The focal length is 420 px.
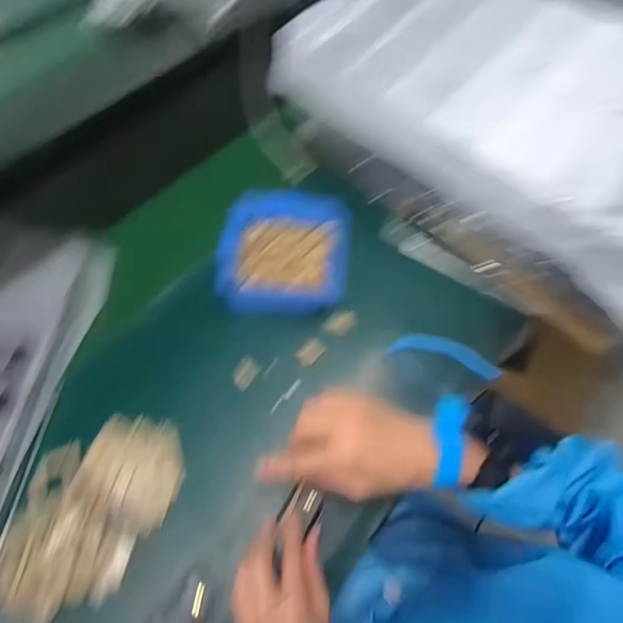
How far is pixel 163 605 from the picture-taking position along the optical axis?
0.389m

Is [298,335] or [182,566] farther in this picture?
[298,335]

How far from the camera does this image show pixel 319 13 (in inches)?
20.44

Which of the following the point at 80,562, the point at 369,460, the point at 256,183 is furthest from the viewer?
the point at 256,183

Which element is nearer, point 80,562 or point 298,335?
point 80,562

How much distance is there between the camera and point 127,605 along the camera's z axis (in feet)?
1.295

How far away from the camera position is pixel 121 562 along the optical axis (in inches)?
15.91

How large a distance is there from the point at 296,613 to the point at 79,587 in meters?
0.200

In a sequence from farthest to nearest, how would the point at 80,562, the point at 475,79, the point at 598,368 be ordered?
the point at 598,368
the point at 475,79
the point at 80,562

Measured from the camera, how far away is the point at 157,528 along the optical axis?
1.371ft

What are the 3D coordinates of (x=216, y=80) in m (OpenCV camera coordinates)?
(-0.160, -0.389, 0.691)

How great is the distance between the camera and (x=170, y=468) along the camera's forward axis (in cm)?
43.9

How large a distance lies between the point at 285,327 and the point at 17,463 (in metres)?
0.309

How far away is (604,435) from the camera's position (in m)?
1.234

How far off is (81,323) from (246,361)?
20.8 centimetres

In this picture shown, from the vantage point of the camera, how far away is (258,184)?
0.616m

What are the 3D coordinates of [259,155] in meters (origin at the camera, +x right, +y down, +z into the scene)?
(-0.079, -0.238, 0.628)

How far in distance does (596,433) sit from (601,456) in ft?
3.582

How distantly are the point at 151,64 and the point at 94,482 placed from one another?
1071 millimetres

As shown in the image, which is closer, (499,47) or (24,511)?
(24,511)

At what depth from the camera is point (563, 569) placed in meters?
0.301

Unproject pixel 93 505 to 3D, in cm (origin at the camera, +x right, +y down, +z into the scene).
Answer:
(-21.3, 18.8, 41.4)

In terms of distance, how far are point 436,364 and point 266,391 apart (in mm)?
200
